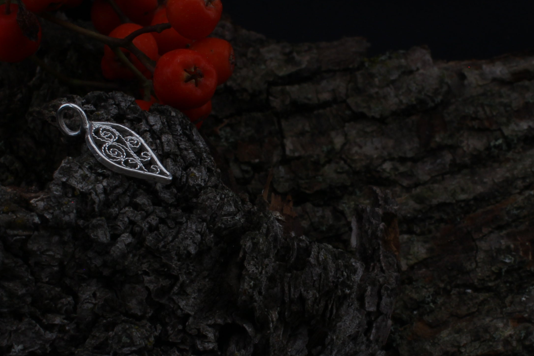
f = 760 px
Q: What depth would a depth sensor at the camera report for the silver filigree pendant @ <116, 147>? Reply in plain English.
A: 12.9 cm.
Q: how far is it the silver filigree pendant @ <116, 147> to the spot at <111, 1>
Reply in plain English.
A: roughly 3.6 cm
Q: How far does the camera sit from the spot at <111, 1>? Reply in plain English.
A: The depth is 15.1 cm.
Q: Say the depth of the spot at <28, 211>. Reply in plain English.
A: Roughly 12.1 cm from the viewpoint.
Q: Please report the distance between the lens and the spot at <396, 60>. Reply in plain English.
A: Roughly 18.9 cm from the viewpoint.
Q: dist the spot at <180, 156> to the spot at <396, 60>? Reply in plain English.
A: approx 8.0 cm
